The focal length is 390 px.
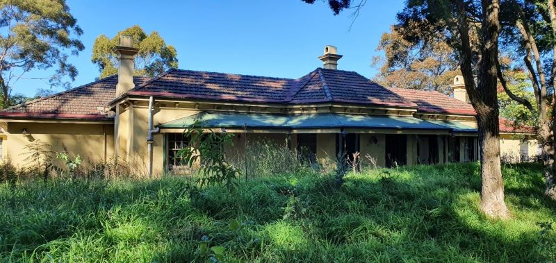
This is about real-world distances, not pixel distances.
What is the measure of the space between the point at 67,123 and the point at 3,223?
11639 millimetres

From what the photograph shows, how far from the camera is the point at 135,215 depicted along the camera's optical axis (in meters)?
4.77

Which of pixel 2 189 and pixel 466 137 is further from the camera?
pixel 466 137

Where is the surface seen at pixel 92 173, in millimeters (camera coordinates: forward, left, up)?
(8977, 4300, -968)

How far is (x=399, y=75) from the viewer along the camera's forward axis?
3359 centimetres

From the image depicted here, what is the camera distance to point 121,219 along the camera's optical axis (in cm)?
464

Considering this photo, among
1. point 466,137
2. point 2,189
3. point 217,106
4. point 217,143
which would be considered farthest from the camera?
point 466,137

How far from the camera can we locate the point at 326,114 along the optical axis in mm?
14359

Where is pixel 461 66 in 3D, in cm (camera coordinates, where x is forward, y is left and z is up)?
(633, -300, 107)

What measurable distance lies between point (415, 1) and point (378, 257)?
225 inches

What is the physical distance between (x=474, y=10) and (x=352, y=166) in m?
4.90

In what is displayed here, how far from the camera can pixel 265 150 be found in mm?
10703

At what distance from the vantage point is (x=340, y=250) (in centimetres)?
435

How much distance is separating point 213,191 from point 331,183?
1.99m

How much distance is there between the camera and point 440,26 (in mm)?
10336

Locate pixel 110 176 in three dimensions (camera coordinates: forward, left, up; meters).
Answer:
(8.34, 3.60, -0.97)

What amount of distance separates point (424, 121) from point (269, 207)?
12.7 meters

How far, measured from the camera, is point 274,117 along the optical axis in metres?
14.9

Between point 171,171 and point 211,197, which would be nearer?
point 211,197

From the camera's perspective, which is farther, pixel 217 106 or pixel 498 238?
pixel 217 106

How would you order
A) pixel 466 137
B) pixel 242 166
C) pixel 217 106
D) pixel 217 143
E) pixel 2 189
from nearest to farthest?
pixel 217 143 → pixel 2 189 → pixel 242 166 → pixel 217 106 → pixel 466 137

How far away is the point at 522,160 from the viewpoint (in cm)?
1759

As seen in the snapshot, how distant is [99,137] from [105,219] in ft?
39.1
